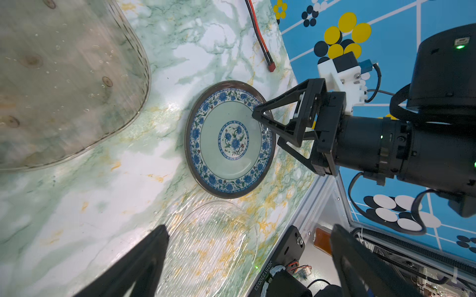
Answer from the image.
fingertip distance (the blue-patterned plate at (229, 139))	16cm
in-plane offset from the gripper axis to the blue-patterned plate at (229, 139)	left 2cm, down 2cm
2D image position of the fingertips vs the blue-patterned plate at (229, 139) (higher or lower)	lower
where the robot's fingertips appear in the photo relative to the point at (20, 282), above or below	above
